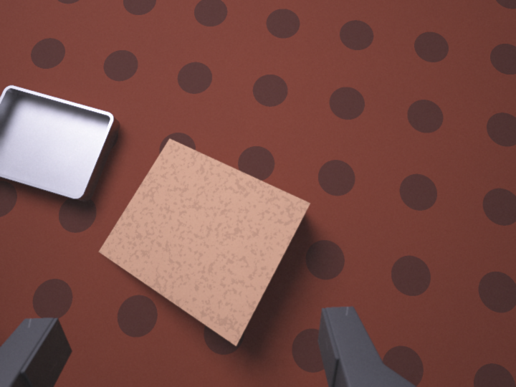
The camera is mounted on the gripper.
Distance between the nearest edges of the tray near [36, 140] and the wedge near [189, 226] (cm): 2
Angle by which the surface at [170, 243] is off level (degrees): 15
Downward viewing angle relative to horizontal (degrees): 79
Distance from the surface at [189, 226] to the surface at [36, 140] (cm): 11
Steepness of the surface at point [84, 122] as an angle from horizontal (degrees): 0
